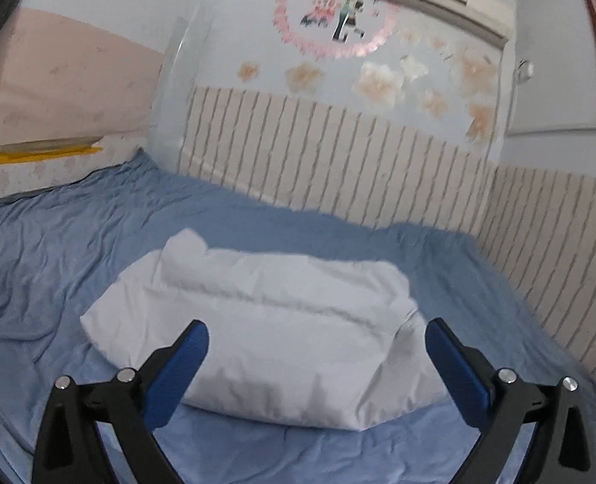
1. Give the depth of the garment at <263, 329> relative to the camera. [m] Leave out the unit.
0.32
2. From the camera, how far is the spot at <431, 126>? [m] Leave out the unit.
1.28
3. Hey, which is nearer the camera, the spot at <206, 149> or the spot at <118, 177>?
spot at <118, 177>
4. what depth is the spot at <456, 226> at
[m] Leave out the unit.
1.43
